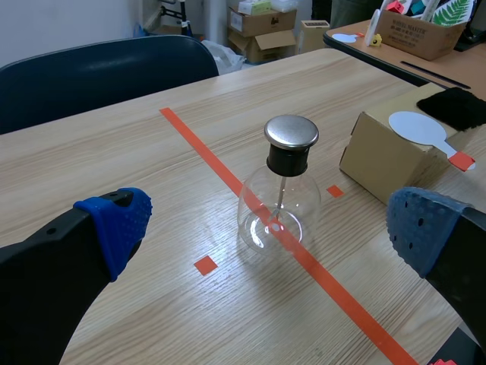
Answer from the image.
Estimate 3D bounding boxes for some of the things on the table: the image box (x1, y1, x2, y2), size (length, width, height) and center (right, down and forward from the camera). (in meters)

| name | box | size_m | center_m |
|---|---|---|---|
| clear glass bottle | [238, 115, 321, 256] | [0.086, 0.055, 0.155] | [0.042, 0.013, 0.319] |

